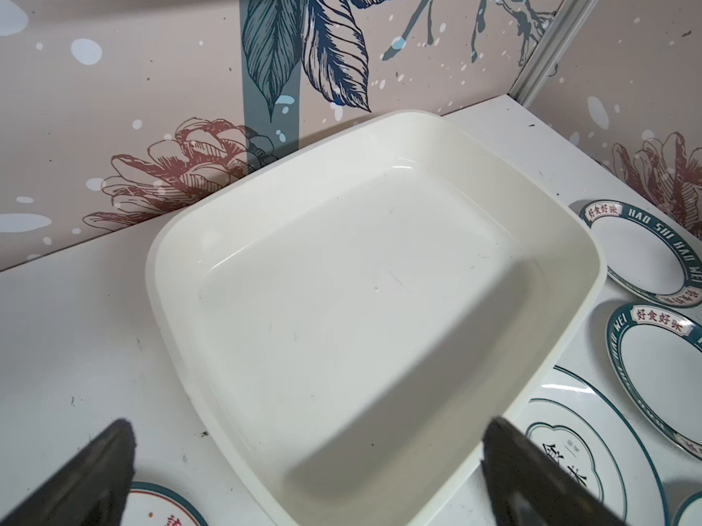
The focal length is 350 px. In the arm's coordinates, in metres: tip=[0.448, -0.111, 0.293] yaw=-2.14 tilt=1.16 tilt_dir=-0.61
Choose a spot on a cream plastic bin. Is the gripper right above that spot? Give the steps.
Cream plastic bin: at (374, 288)
Going straight down, the gripper lands at: (276, 504)
Offset right in the image ≈ 0.113 m
Offset up in the image ≈ 0.209 m
Image right, in the arm's axes = (cos(yaw), sin(yaw)) = (cos(-2.14), sin(-2.14)) = (-0.539, -0.842)
Image up, in the arm's axes = (-sin(yaw), cos(yaw)) = (0.842, -0.539)
Move = offset right × image right + offset up × image up = 0.113 × (-0.539, -0.842) + 0.209 × (0.842, -0.539) = (0.115, -0.208) m
Goal = tip + move = (0.448, -0.111) + (0.115, -0.208) = (0.563, -0.319) m
Distance to move = √(0.115² + (-0.208)²) = 0.238 m
Lined up (within 0.02 m)? 0.238 ≥ 0.02, so no
